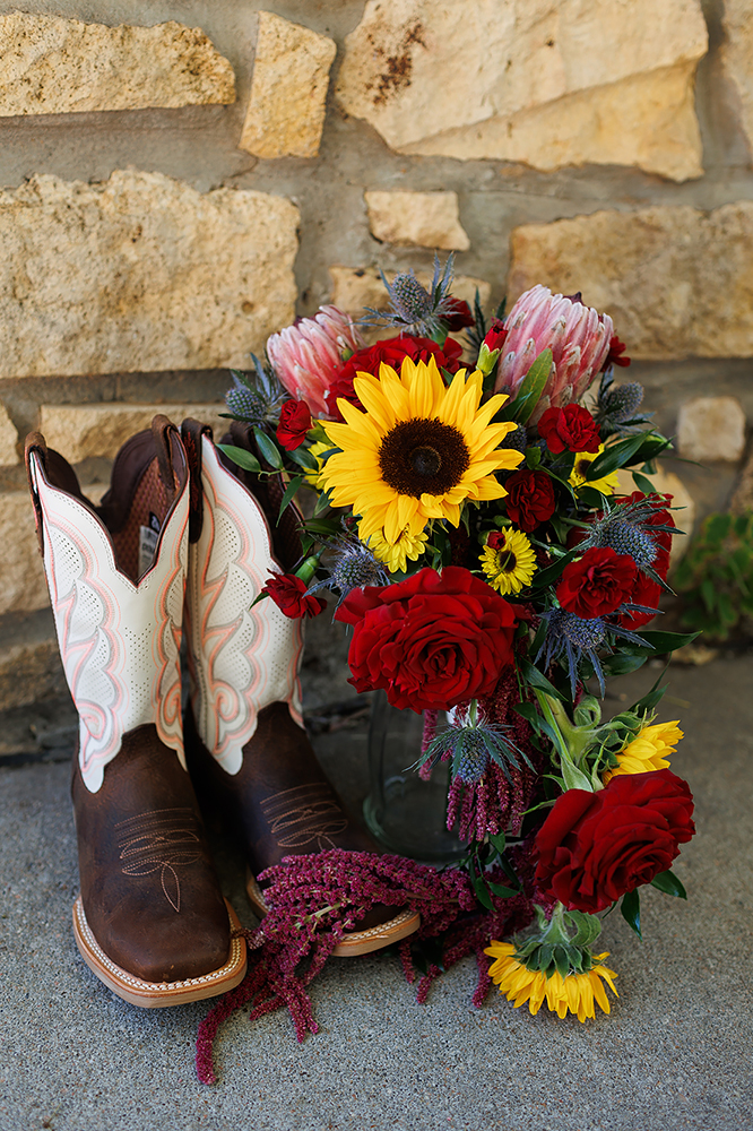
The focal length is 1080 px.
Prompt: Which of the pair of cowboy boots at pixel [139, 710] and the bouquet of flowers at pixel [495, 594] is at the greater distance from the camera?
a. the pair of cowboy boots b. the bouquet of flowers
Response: a

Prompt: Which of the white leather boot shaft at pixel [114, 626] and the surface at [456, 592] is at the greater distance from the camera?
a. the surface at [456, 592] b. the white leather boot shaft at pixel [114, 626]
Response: b

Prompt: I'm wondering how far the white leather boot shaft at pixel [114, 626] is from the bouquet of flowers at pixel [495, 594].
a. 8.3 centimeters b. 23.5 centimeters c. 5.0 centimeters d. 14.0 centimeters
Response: b

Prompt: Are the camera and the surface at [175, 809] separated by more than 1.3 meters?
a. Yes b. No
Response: b

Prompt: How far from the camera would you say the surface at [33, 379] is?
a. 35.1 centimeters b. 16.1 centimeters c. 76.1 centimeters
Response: c

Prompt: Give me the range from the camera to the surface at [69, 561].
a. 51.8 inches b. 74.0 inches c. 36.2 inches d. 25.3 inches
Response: d

